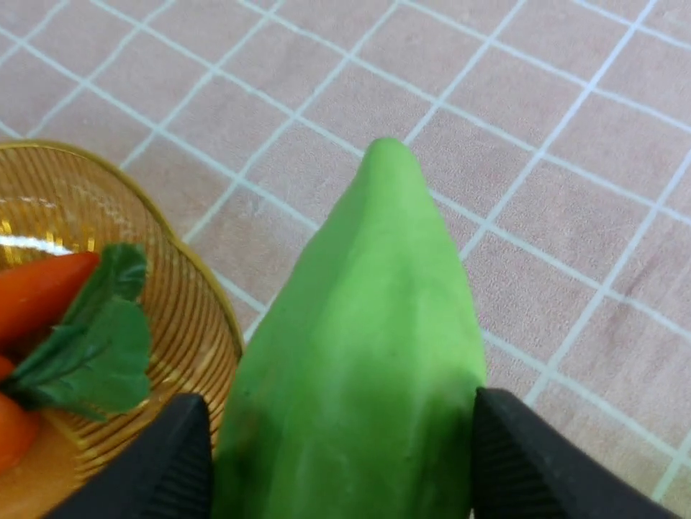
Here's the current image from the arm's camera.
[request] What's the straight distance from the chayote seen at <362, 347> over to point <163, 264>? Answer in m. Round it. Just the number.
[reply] 0.13
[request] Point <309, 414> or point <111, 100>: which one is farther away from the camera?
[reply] point <111, 100>
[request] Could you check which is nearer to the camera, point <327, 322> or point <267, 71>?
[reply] point <327, 322>
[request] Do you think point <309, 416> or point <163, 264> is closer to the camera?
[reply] point <309, 416>
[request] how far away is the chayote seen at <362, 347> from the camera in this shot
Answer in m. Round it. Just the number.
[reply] 0.11
